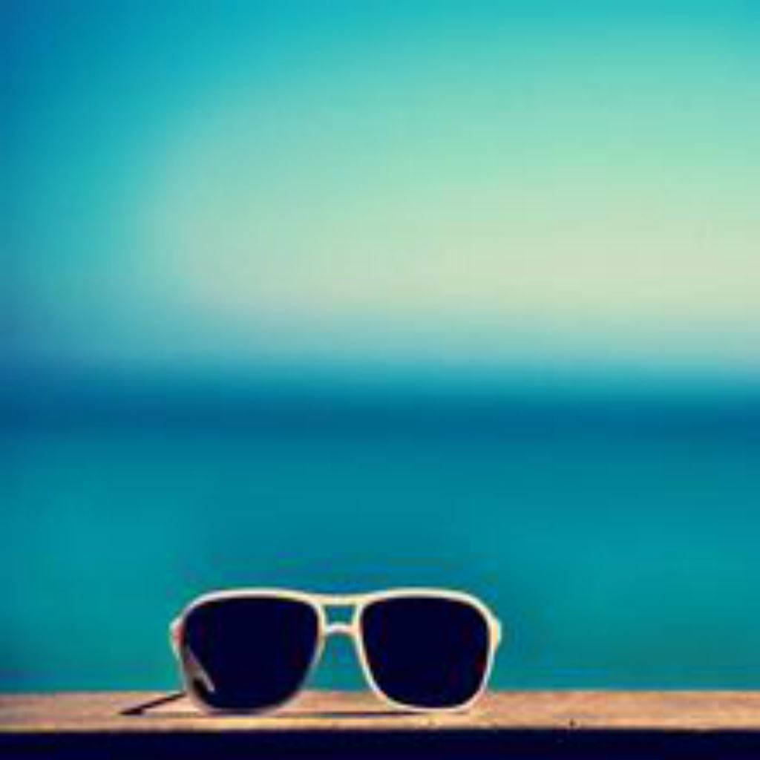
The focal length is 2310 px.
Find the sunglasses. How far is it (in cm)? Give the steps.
Position in the image: (295, 636)
Edge pixels: (172, 647), (496, 645)
Size in pixels = sqrt((496 - 172)**2 + (647 - 645)**2) = 324 px
True size ~ 14.0 cm
Distance = focal length * true size / size in pixels = 2310 * 14.0 / 324 = 99.8 cm
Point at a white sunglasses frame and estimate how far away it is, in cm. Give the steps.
Position in the image: (331, 631)
Edge pixels: (169, 640), (500, 635)
Size in pixels = sqrt((500 - 169)**2 + (640 - 635)**2) = 331 px
True size ~ 14.4 cm
Distance = focal length * true size / size in pixels = 2310 * 14.4 / 331 = 100.5 cm
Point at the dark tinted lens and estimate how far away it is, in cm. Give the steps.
Position in the image: (249, 650)
Edge pixels: (185, 666), (317, 633)
Size in pixels = sqrt((317 - 185)**2 + (666 - 633)**2) = 136 px
True size ~ 5.9 cm
Distance = focal length * true size / size in pixels = 2310 * 5.9 / 136 = 100.2 cm
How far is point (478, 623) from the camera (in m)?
0.99
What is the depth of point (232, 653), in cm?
99.6
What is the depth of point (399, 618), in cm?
100.2
